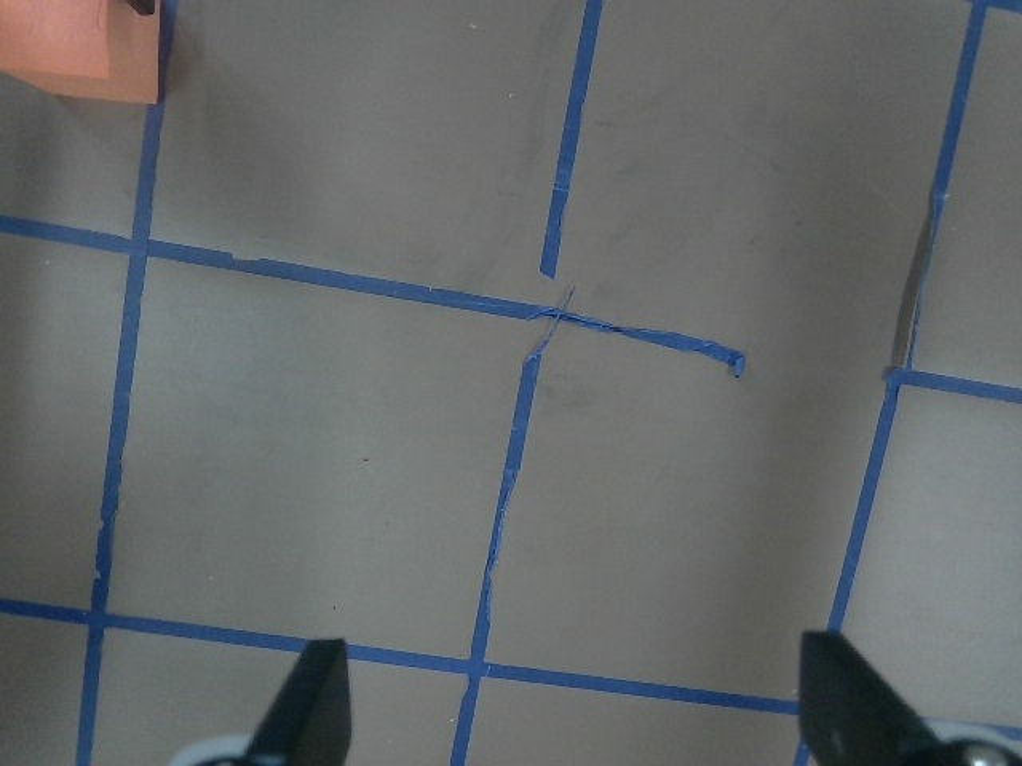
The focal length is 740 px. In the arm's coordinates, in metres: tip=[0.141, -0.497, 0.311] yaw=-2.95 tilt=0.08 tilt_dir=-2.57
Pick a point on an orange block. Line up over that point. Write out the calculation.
Orange block: pixel (90, 48)
Going straight down, the gripper lands at: (501, 440)
Offset right in the image ~ -0.206 m
Offset up in the image ~ 0.215 m
Image right, in the arm's axes = (cos(yaw), sin(yaw)) = (cos(-2.95), sin(-2.95)) = (-0.982, -0.190)
Image up, in the arm's axes = (-sin(yaw), cos(yaw)) = (0.190, -0.982)
Move = offset right * image right + offset up * image up = -0.206 * (-0.982, -0.190) + 0.215 * (0.190, -0.982) = (0.243, -0.172) m
New position = tip + move = (0.141, -0.497) + (0.243, -0.172) = (0.384, -0.669) m
Distance to move = sqrt(0.243**2 + (-0.172)**2) = 0.298 m
Lined up to begin with (within 0.02 m)? 0.298 >= 0.02, so no
